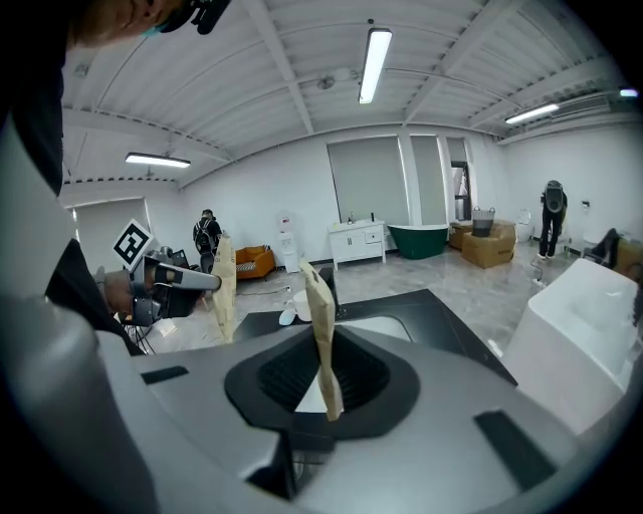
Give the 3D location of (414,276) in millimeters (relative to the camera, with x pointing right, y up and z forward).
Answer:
(1316, -338, 2090)

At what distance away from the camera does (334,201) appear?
3.01 meters

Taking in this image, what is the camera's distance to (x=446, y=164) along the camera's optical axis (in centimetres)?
256.4

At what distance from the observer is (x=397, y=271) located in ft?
7.70

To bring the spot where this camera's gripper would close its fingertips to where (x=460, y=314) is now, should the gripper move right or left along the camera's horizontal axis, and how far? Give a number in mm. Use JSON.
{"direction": "right", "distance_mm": 1351}

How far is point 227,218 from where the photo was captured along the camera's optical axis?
3198 millimetres

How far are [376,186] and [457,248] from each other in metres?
2.14

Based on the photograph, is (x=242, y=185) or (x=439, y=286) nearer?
(x=439, y=286)

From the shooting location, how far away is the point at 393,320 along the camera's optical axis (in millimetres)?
455

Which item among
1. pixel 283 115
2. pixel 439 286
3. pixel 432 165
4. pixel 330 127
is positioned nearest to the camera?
pixel 439 286

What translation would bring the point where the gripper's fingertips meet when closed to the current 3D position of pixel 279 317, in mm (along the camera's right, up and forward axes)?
(-189, -210, 478)

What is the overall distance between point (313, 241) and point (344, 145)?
2.15 m

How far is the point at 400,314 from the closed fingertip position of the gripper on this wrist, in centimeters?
46.7

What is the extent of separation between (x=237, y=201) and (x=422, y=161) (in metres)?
4.23

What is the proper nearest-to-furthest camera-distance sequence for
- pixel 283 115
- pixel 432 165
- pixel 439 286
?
pixel 439 286
pixel 283 115
pixel 432 165

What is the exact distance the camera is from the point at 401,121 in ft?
7.33

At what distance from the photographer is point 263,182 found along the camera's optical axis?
295.5cm

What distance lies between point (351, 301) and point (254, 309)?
1369mm

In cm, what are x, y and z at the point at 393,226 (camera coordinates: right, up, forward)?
(123.3, 52.0, 266.6)

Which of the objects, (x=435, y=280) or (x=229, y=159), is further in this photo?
(x=229, y=159)

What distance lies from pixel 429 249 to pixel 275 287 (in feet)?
9.54

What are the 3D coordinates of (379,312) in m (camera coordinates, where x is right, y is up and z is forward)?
(0.185, -0.208, 0.502)

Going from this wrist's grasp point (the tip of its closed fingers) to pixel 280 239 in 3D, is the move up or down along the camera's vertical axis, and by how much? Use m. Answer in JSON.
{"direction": "up", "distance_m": 0.349}

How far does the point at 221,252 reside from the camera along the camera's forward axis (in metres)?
0.24

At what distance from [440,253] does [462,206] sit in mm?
1765

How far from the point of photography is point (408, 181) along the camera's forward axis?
279.3 centimetres
